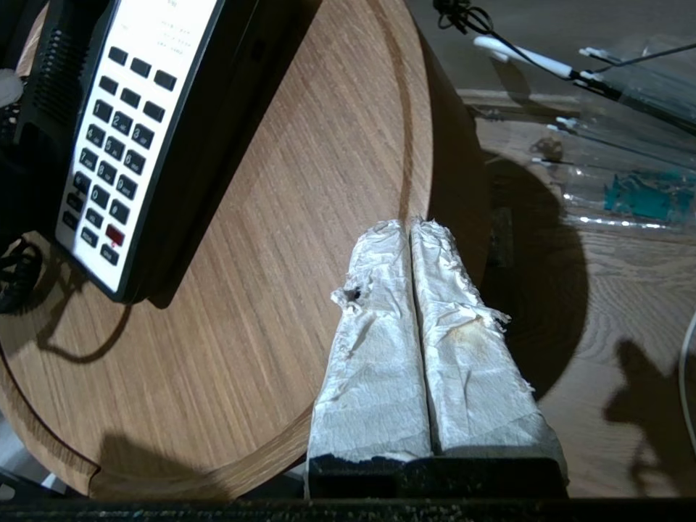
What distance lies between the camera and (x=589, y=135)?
60.7 cm

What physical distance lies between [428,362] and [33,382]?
0.38m

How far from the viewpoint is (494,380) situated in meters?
0.08

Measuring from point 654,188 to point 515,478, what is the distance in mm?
653

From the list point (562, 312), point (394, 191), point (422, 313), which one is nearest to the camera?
point (422, 313)

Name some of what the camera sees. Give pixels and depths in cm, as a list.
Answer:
- wood floor [626, 312]: 68.7 cm

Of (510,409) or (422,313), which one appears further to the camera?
(422,313)

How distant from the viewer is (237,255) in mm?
280

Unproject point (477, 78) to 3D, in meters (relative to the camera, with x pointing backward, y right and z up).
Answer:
(-0.709, 0.199, 0.280)

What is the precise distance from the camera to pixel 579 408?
2.328 ft

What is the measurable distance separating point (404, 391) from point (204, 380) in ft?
0.76

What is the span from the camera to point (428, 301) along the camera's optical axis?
3.85 inches

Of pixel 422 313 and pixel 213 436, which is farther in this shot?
pixel 213 436

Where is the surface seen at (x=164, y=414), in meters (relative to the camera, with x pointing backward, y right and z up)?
(-0.294, -0.115, -0.096)

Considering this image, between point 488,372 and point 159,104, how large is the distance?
0.24 meters

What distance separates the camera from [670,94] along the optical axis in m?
0.51

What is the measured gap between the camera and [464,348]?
87 millimetres

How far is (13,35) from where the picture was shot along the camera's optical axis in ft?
0.84
